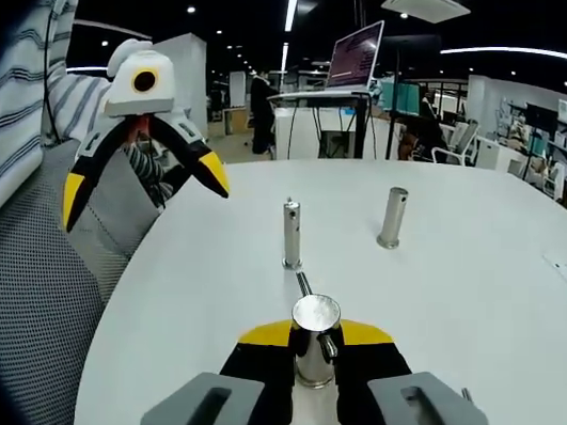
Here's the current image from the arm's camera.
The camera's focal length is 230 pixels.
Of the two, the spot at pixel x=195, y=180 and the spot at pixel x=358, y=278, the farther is the spot at pixel x=195, y=180.
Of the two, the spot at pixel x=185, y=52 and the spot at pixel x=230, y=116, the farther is the spot at pixel x=230, y=116.
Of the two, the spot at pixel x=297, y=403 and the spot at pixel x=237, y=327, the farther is the spot at pixel x=237, y=327.
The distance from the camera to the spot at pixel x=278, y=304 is 16.6 cm.
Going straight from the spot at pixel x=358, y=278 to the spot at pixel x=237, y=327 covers 11.1 cm.
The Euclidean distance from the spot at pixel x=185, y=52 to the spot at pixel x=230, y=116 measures 209.1 cm.
